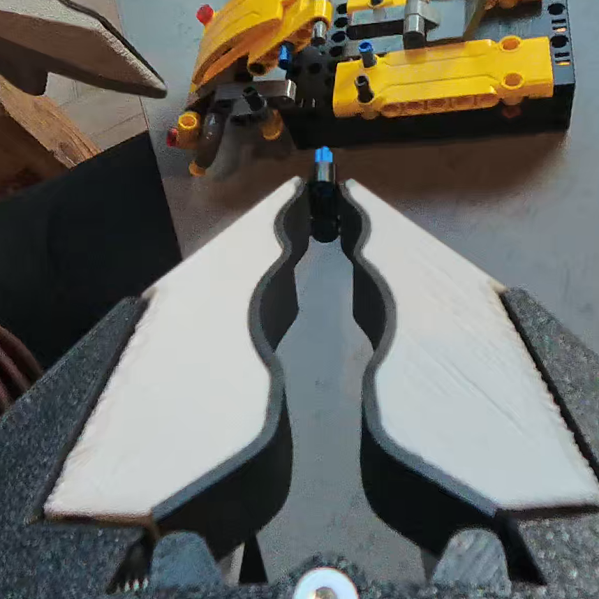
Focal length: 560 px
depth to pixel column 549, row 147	19.4 cm
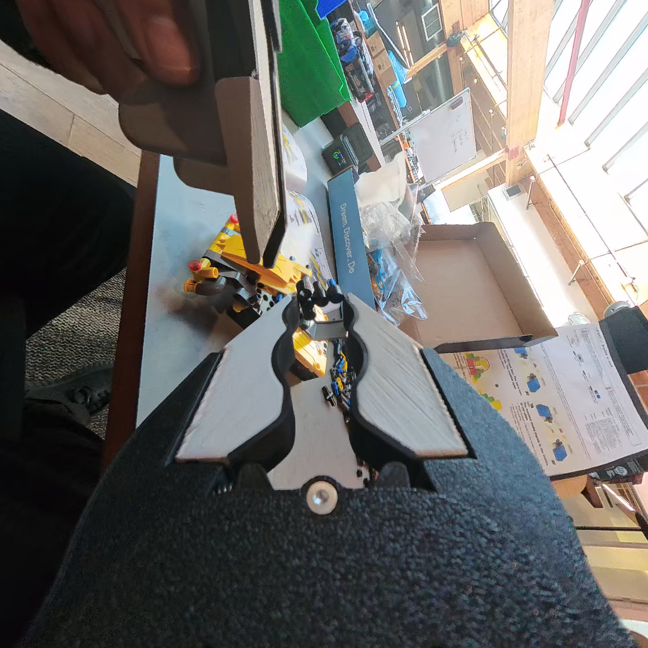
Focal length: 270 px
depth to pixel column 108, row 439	14.2 cm
